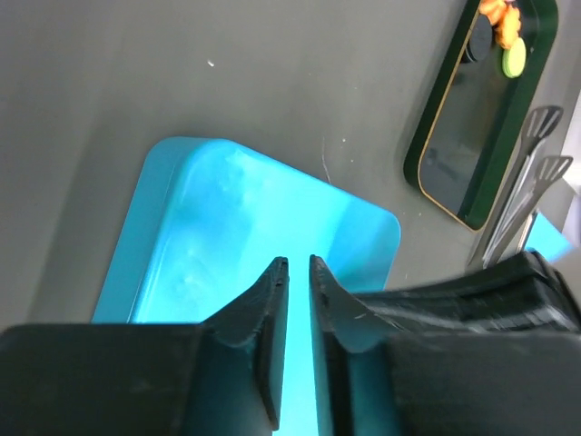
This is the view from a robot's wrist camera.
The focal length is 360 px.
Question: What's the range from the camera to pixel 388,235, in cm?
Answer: 26.7 cm

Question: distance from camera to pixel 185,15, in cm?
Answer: 21.1 cm

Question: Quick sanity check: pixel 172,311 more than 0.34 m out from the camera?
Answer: no

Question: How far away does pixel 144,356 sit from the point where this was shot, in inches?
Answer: 1.3 in

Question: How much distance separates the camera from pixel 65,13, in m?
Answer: 0.178 m

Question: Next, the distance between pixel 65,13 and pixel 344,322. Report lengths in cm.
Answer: 20.5 cm

